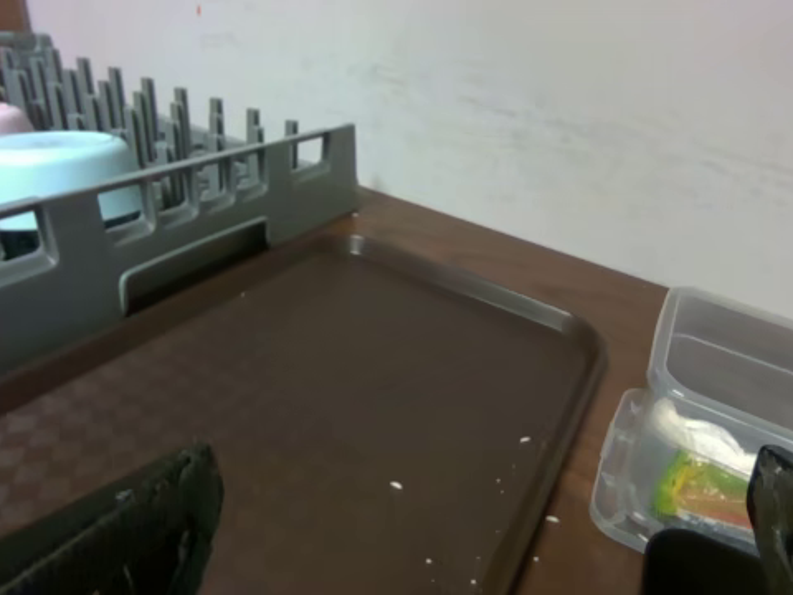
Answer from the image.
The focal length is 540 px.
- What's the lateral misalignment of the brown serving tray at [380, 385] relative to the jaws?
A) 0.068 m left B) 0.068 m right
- A
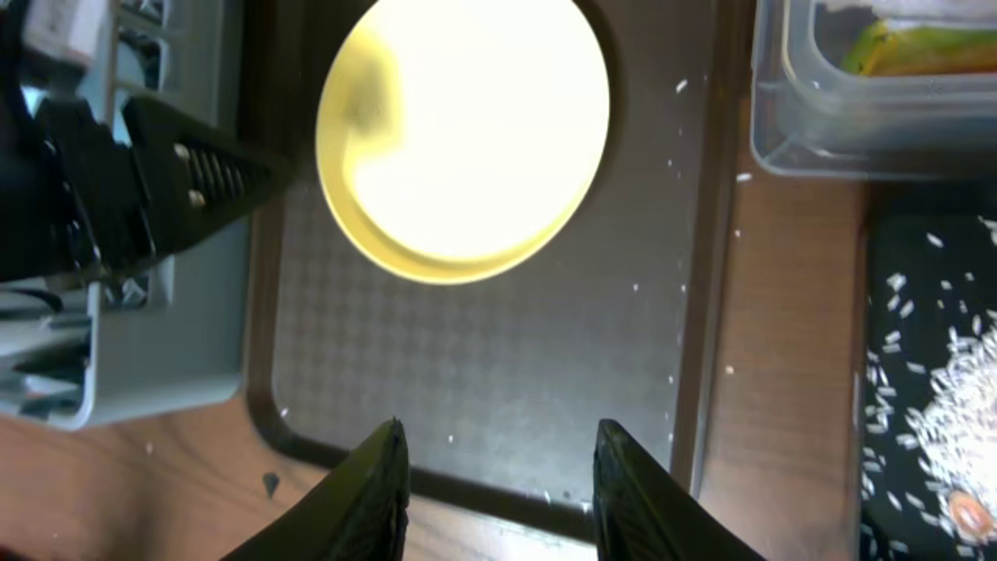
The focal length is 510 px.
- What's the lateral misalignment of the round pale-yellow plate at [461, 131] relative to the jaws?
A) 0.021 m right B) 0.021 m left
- B
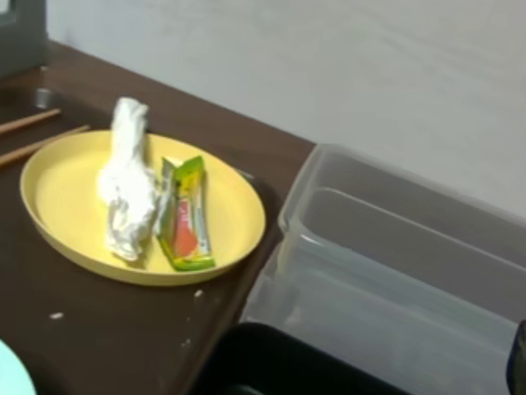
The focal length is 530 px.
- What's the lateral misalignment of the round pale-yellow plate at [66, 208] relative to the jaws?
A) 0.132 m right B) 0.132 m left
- B
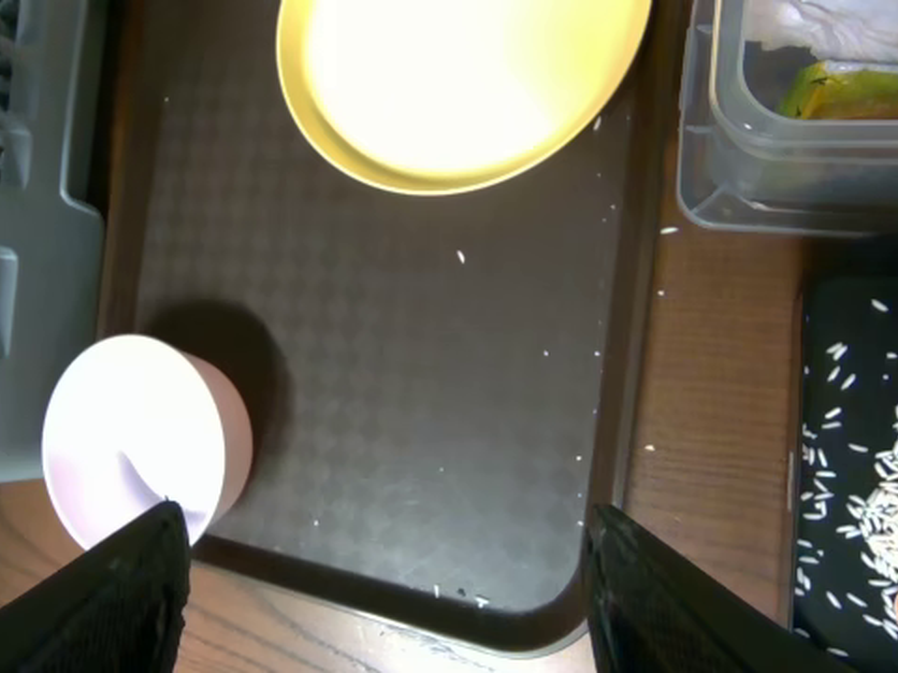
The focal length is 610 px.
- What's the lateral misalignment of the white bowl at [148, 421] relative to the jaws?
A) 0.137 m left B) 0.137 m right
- A
